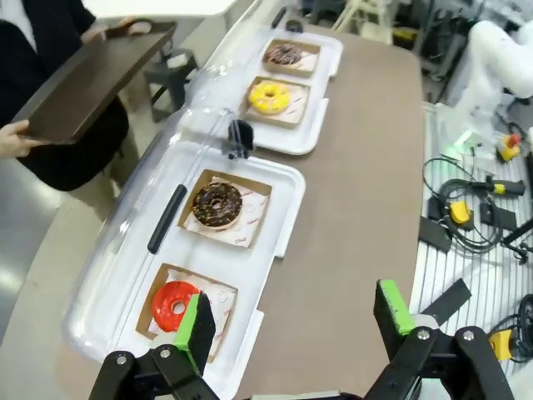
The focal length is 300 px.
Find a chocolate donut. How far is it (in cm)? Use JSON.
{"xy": [217, 204], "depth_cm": 55.0}
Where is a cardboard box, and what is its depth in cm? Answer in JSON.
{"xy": [278, 120], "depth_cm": 66.1}
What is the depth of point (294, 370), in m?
0.454
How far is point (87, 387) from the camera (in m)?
0.404
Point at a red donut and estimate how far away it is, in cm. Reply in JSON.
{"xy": [175, 292], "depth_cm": 46.8}
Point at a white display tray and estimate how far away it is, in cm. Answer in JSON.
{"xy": [92, 327], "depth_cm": 44.0}
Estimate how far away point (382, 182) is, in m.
0.655
